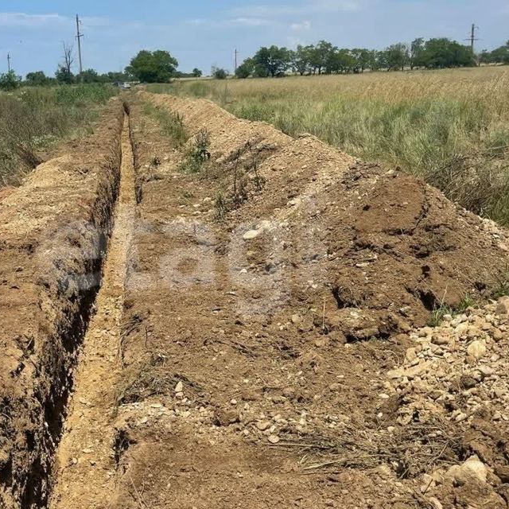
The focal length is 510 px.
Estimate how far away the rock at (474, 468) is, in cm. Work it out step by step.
Edges: (466, 459), (486, 481)
Real size ≈ 15.0 cm
Apparent size = √((486 - 466)² + (481 - 459)²) = 30 px
Distance = focal length · real size / apparent size = 510 · 15.0 / 30 = 255.0 cm
